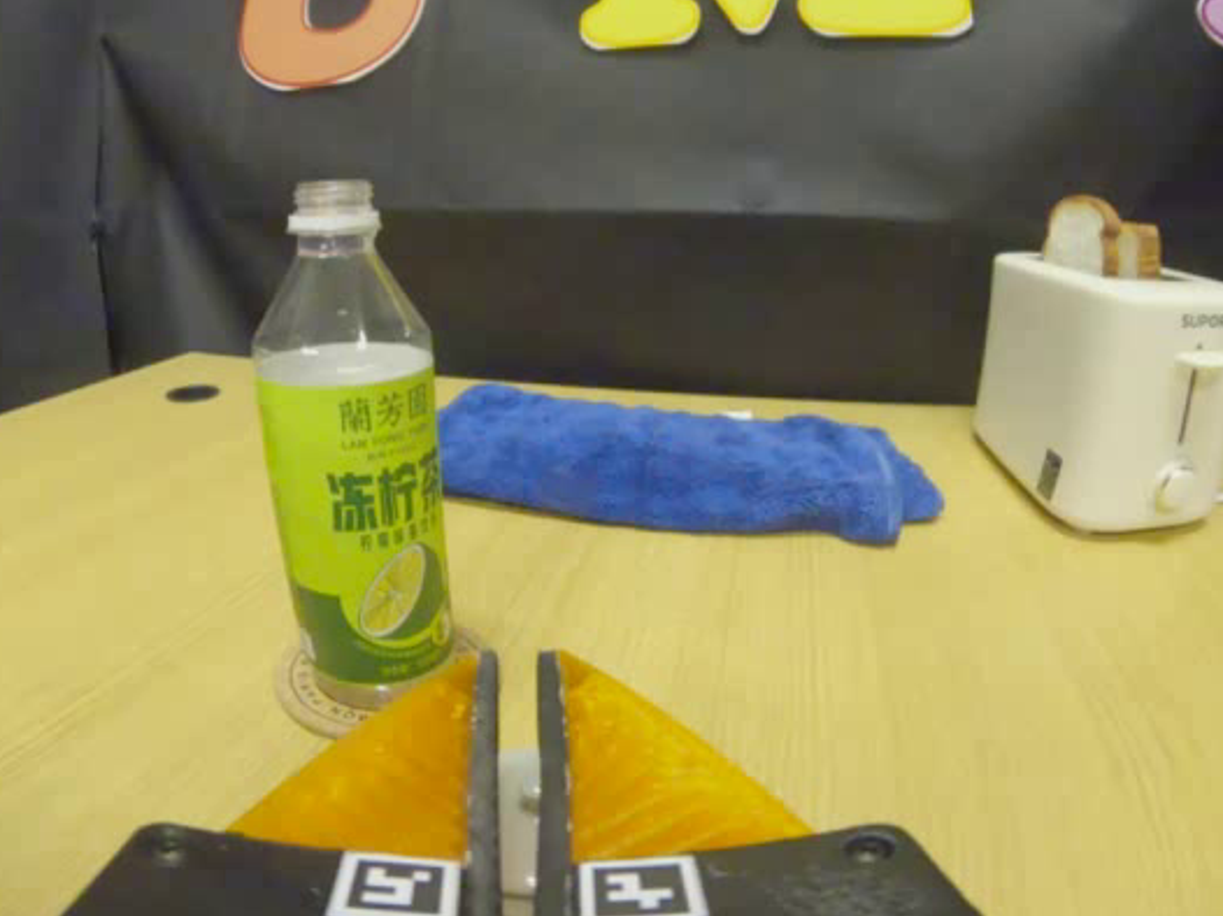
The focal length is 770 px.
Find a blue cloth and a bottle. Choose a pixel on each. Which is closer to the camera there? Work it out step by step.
Blue cloth: pixel (631, 466), depth ≈ 47.1 cm
Bottle: pixel (342, 342), depth ≈ 22.4 cm
Comparison: 22.4 < 47.1
Closer: bottle
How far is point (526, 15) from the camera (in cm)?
65.9
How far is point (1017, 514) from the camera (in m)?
0.380
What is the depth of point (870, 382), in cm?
60.5
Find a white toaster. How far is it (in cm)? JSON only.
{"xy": [1117, 349], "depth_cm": 30.9}
